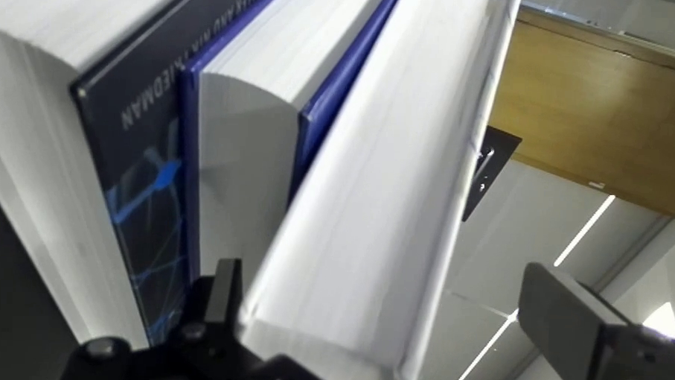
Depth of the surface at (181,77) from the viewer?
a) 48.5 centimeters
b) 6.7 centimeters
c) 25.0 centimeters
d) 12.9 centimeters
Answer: d
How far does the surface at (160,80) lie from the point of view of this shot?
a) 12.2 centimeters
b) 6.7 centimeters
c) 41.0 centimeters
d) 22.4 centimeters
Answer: a
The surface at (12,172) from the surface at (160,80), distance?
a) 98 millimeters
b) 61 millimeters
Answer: b
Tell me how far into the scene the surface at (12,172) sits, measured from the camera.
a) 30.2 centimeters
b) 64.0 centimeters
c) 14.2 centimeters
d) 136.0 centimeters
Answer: c
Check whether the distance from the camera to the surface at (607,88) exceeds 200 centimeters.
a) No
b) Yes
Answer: b
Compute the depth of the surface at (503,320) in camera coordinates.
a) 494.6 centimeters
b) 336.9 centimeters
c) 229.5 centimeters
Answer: a
